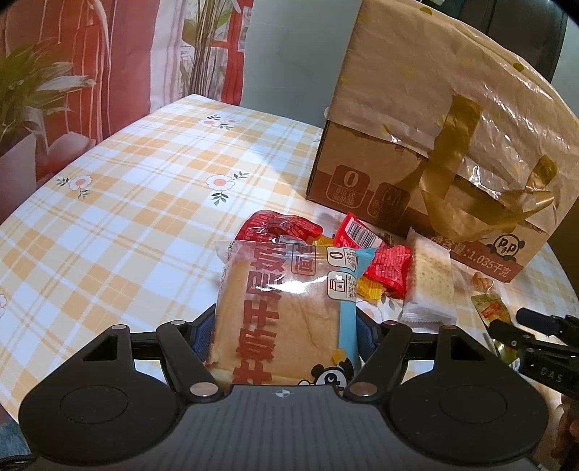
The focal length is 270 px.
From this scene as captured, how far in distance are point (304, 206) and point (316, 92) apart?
3.964 ft

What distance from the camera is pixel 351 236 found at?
232 millimetres

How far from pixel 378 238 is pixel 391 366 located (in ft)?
0.603

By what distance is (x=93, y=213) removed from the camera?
21.3cm

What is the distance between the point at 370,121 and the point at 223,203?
0.516 feet

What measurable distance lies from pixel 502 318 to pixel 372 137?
0.782ft

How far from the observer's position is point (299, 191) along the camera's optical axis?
0.975 ft

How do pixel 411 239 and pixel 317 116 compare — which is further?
pixel 317 116

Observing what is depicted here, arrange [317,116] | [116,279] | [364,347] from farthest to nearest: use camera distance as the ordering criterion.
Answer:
[317,116] > [116,279] > [364,347]

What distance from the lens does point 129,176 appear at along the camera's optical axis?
26.0cm

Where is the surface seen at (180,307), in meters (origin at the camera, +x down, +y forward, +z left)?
(0.043, 0.173, 0.071)

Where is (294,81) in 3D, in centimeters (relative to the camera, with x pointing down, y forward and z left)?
(-77.4, 110.9, -5.1)

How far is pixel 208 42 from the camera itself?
1.599 ft

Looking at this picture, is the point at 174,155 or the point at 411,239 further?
the point at 174,155

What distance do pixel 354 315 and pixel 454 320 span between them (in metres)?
0.132

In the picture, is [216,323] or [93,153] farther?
[93,153]

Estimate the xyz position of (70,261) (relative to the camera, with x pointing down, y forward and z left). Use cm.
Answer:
(1.3, 17.3, 17.6)

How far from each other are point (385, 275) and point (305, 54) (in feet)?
4.011

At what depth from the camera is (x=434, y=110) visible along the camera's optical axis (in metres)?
0.182

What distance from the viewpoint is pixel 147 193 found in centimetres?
24.7

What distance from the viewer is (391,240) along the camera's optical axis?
0.865 ft

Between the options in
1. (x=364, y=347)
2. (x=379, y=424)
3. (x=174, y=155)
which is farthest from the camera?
(x=174, y=155)

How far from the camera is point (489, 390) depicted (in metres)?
0.047
